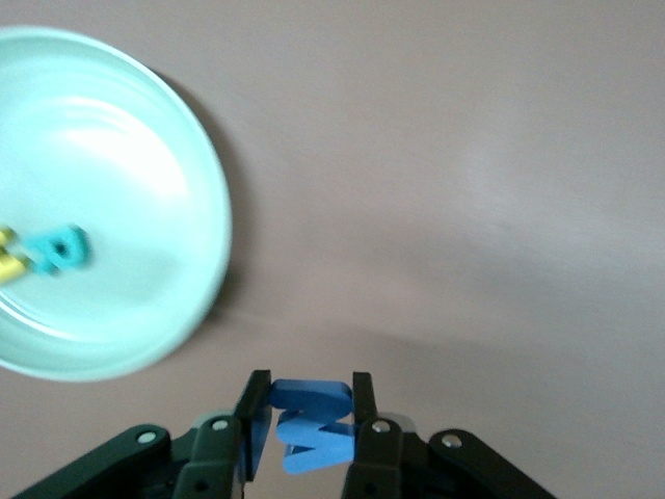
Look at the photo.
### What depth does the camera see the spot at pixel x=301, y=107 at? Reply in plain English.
Estimated at 245mm.

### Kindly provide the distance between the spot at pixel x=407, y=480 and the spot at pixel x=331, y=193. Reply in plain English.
About 178mm.

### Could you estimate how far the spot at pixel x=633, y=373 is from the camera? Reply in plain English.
The spot at pixel x=633, y=373 sits about 277mm away.

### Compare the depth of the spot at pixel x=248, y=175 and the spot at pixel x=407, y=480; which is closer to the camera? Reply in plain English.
The spot at pixel x=407, y=480 sits closer.

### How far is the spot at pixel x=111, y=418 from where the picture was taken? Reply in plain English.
Roughly 277mm from the viewpoint.

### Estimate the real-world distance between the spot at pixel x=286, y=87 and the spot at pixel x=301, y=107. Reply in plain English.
Best guess: 15mm.

